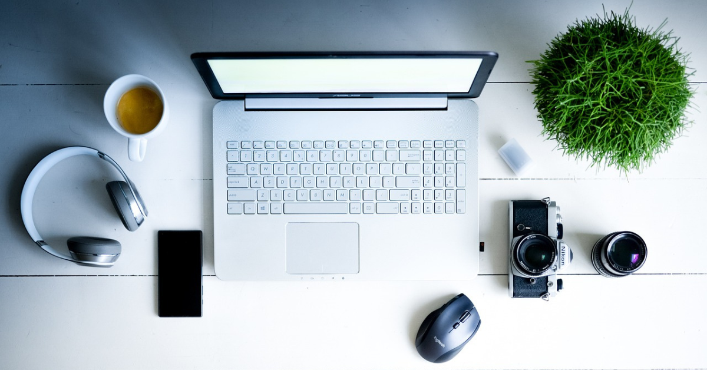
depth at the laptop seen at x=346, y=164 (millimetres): 723
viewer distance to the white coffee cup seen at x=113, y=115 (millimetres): 699
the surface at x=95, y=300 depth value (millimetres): 757
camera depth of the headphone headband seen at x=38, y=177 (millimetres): 730
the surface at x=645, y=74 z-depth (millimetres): 613
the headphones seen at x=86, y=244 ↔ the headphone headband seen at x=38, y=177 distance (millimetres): 142
